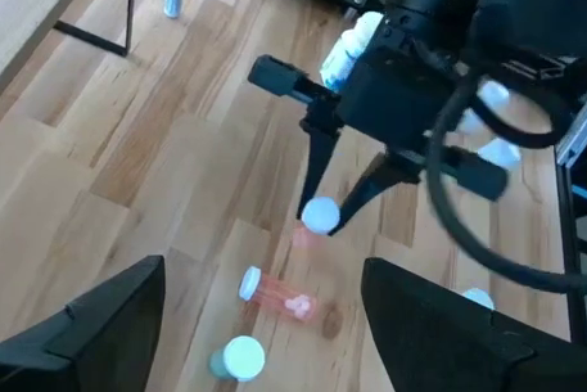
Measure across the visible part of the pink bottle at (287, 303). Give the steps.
Real size ≈ 6.8 cm
Edge pixels: (243, 279), (312, 316)
Size in pixels = sqrt((312 - 243)^2 + (316 - 279)^2) = 78 px
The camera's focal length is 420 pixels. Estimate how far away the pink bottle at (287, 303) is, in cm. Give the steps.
Depth = focal length * real size / size in pixels = 420 * 6.8 / 78 = 36.6 cm
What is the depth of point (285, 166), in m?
0.411
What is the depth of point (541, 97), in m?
0.254
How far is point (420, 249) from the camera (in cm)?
41.0
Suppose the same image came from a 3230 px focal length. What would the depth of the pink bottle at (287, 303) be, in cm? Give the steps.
Depth = focal length * real size / size in pixels = 3230 * 6.8 / 78 = 281.6 cm
